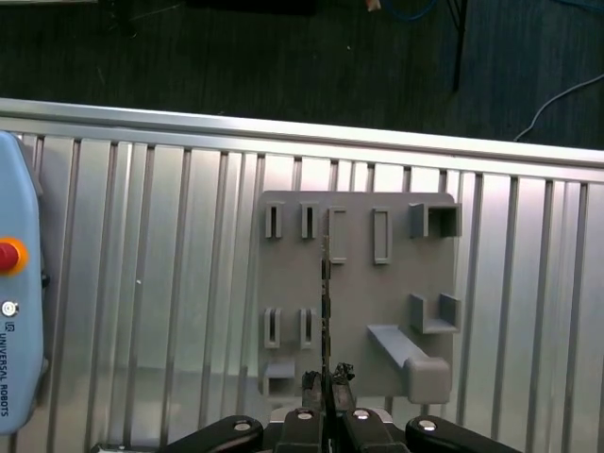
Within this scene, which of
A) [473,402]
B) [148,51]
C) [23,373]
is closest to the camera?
[23,373]

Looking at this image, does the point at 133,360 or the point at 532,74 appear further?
the point at 532,74

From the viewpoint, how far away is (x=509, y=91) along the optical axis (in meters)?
1.244

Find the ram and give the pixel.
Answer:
(325, 293)

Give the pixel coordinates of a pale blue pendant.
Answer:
(19,310)

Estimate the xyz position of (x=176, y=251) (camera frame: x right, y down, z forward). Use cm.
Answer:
(-13.1, 2.1, 39.7)

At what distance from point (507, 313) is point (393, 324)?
0.128 meters

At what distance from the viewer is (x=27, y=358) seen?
35.4 centimetres

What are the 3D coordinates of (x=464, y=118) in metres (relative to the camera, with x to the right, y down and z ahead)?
(0.543, -0.375, 1.232)

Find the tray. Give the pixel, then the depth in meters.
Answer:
(359, 282), 0.393 meters

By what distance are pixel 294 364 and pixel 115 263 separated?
0.217 m

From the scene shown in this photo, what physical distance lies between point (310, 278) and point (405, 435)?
280 millimetres

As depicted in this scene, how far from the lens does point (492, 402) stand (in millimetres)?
402

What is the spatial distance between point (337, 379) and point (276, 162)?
0.284 m

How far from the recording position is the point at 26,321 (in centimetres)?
35.3

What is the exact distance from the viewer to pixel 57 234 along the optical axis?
39.3 cm

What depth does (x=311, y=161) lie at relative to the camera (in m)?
0.401

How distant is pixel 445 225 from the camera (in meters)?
0.385

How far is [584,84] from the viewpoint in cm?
125.7

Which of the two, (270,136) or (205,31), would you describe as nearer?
(270,136)
